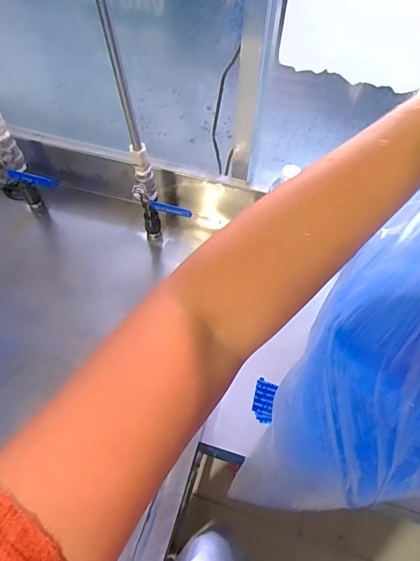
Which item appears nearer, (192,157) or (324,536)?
(192,157)

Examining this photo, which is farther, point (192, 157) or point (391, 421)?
point (192, 157)

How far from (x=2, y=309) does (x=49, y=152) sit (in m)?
0.33

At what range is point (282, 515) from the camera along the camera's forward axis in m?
1.28

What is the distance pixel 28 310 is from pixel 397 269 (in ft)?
2.62

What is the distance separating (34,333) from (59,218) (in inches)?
10.33

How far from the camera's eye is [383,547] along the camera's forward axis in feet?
4.11

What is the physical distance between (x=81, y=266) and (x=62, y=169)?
0.22 m

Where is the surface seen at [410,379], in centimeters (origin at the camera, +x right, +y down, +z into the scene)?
(13.4, 6.6, 26.0)

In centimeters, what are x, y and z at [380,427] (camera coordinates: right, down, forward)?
(13.5, 11.6, 31.0)

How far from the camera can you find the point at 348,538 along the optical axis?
4.179ft

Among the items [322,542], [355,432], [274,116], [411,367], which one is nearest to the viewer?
[411,367]

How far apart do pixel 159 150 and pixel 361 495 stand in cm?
67.9

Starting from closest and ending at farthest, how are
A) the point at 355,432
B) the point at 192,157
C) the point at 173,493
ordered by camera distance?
the point at 355,432
the point at 173,493
the point at 192,157

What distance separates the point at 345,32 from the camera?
1.643 feet

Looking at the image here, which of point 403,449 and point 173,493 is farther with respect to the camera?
point 173,493

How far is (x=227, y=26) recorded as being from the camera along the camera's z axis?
594 millimetres

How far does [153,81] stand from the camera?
2.251ft

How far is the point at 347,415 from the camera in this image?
0.34 meters

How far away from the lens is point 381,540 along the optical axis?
49.67 inches

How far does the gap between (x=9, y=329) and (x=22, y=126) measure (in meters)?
0.41

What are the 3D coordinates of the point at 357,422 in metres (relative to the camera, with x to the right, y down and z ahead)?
(0.125, 0.121, 0.334)

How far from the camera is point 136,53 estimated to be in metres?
0.65
